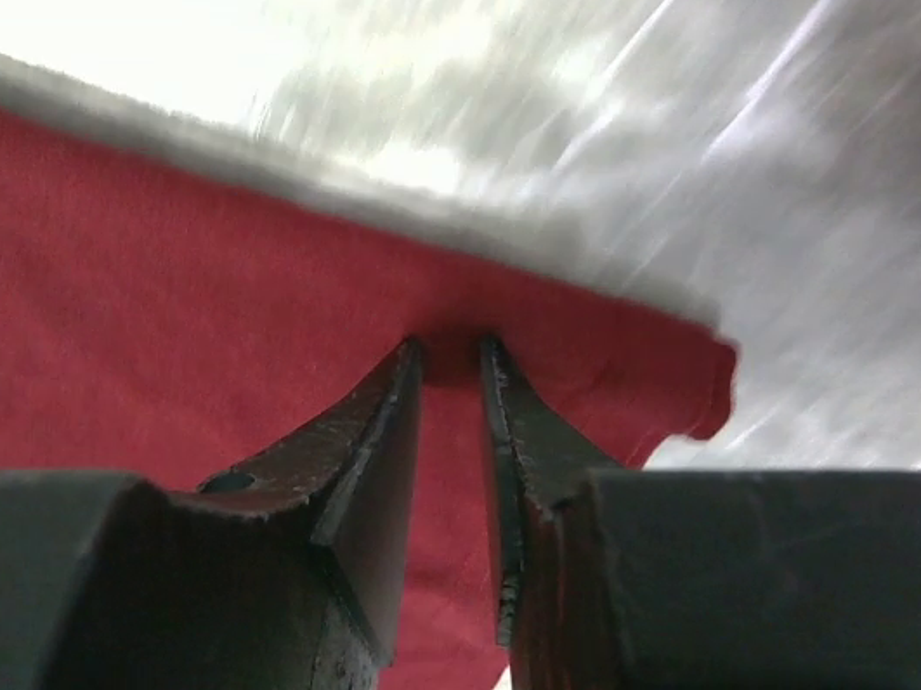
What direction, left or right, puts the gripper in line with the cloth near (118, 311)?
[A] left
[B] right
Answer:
[A]
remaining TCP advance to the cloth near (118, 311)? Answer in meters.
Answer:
0.008 m.
